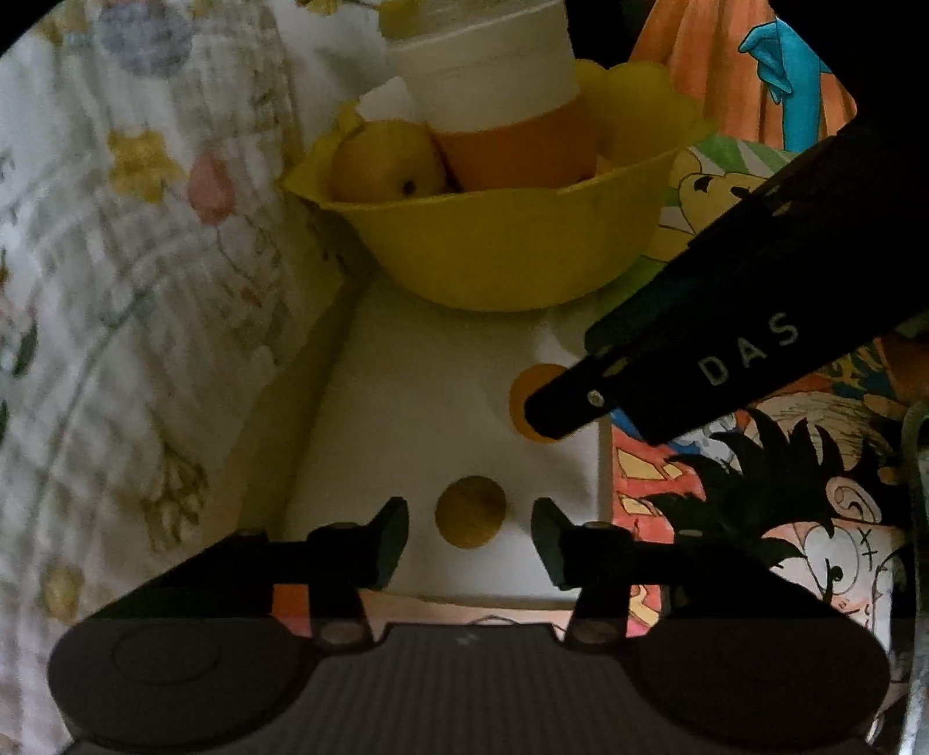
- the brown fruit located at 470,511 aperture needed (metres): 0.03
